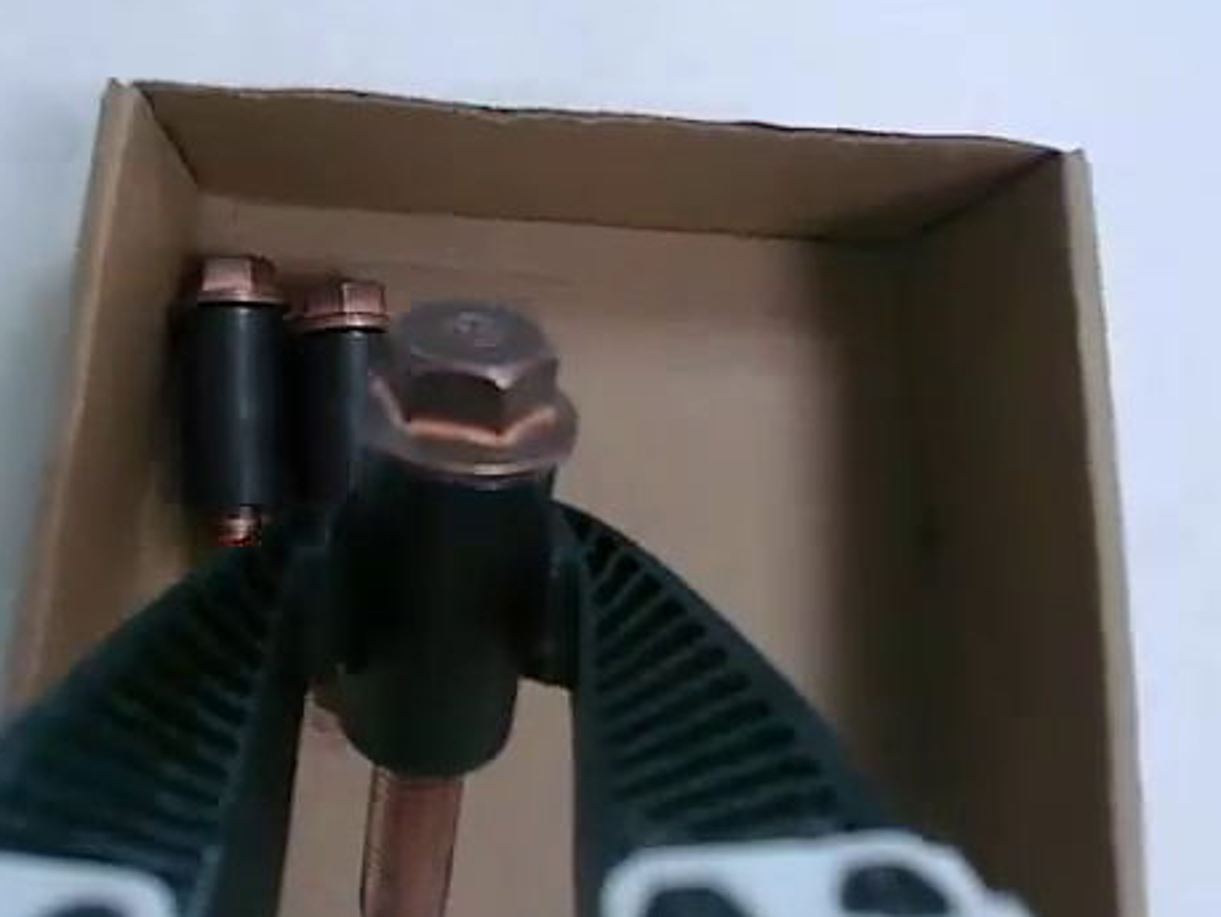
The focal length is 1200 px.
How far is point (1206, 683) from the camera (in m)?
0.221
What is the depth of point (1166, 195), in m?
0.243
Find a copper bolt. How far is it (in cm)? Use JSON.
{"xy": [414, 811], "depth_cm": 13.7}
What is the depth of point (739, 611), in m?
0.217
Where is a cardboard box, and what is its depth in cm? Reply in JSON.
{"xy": [830, 339], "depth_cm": 22.9}
